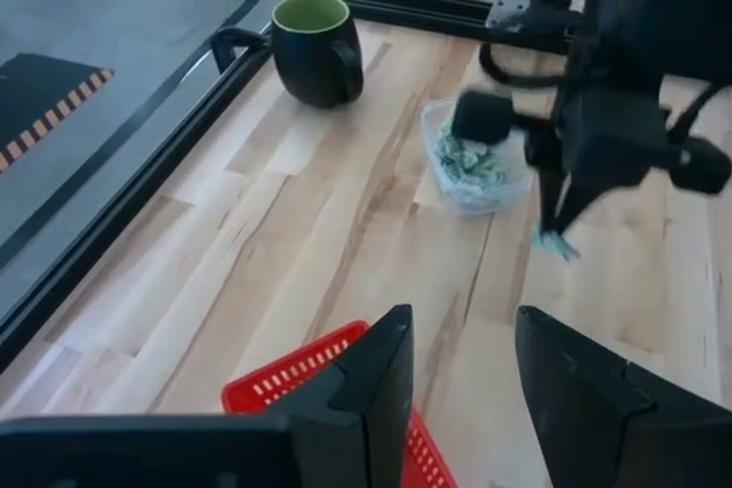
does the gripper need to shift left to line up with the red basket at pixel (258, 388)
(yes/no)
Yes
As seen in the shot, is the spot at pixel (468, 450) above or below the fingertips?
Below
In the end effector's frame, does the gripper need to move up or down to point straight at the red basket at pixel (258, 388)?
down
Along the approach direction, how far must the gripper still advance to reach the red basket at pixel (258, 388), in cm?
16.8
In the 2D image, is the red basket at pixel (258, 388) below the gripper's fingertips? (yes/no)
Yes
